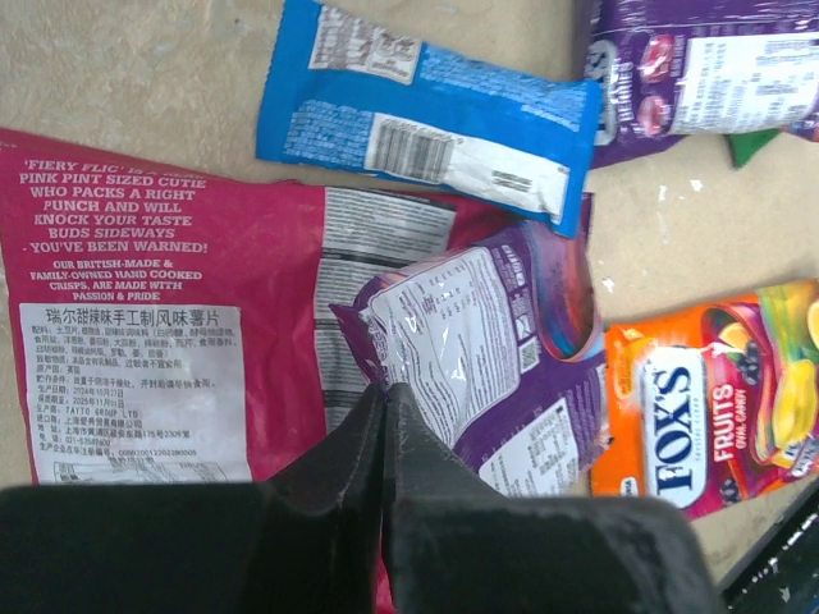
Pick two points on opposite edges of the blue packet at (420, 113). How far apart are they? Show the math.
Actual size: about 13.1 cm
Edges: (268, 74), (592, 157)
Apparent size = sqrt((592 - 268)^2 + (157 - 74)^2) = 334 px
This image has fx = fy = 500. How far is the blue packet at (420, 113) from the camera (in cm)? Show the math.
Distance = focal length * actual size / apparent size = 500 * 13.1 / 334 = 19.6 cm
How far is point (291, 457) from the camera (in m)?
0.18
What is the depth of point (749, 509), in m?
0.33
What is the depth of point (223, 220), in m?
0.17
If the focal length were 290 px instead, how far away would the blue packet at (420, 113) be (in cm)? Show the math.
Distance = focal length * actual size / apparent size = 290 * 13.1 / 334 = 11.4 cm
